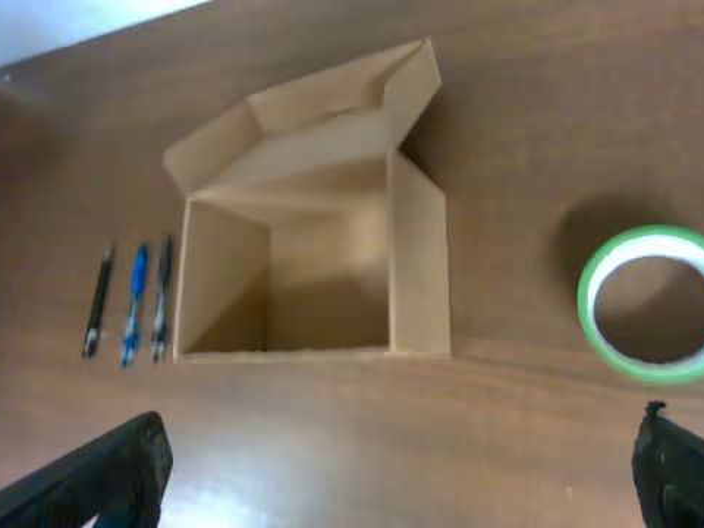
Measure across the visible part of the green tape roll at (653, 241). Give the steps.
Actual size ≈ 9.2 cm
Opposite edges: (663, 226), (663, 383)
Size in the image = 383 - 226 = 157 px
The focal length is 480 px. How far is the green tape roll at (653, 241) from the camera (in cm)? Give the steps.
Distance = focal length × actual size / size in the image = 480 × 9.2 / 157 = 28.1 cm
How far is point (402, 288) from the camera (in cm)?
30.5
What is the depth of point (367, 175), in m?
0.355
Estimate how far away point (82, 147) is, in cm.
65.4
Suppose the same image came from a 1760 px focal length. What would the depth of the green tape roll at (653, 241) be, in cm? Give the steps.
Distance = focal length × actual size / size in the image = 1760 × 9.2 / 157 = 103.1 cm
